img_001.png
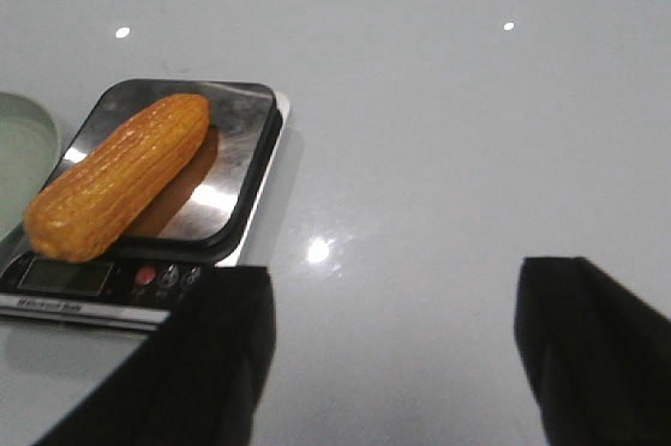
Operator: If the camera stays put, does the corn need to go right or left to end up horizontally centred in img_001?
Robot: right
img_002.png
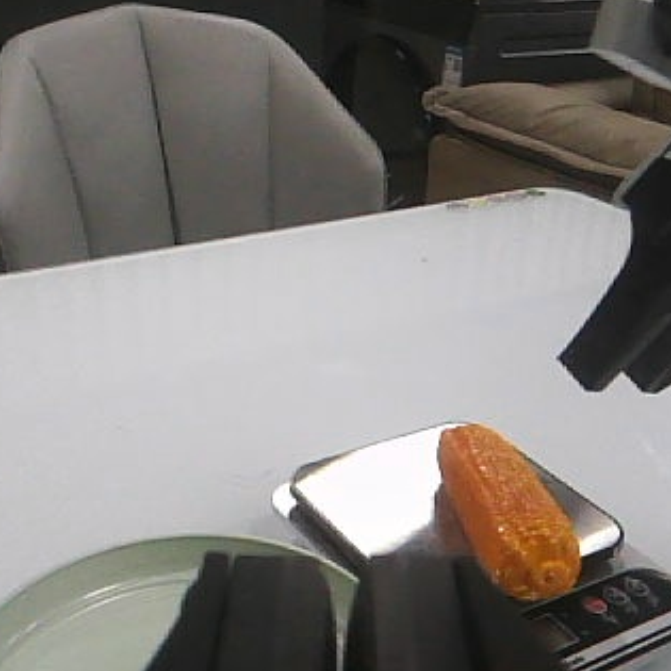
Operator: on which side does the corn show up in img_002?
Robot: right
